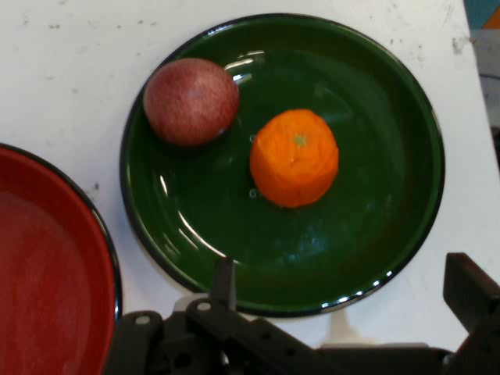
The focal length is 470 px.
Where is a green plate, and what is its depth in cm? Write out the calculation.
Pixel: (376, 93)
Edges: (237, 274), (340, 25)
Apparent size = sqrt((340 - 237)**2 + (274 - 25)**2) = 269 px
Actual size ~ 20.7 cm
Distance from the camera = focal length * actual size / apparent size = 470 * 20.7 / 269 = 36.2 cm
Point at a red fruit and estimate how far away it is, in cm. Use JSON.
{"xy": [191, 101], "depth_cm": 31.7}
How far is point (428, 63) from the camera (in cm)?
38.9
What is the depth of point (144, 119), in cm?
34.4
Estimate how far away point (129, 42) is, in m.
0.40
